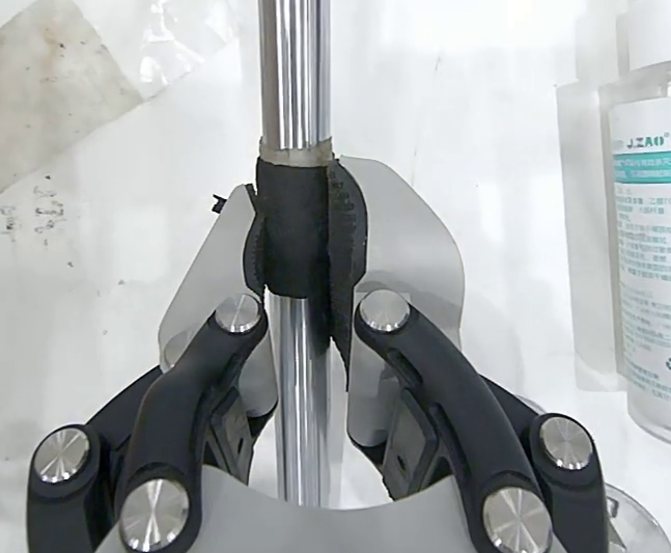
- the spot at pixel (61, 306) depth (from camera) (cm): 17
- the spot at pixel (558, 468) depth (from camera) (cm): 7
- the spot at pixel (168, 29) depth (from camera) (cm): 15
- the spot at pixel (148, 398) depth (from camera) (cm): 8
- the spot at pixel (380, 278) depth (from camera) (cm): 10
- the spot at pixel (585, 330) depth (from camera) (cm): 15
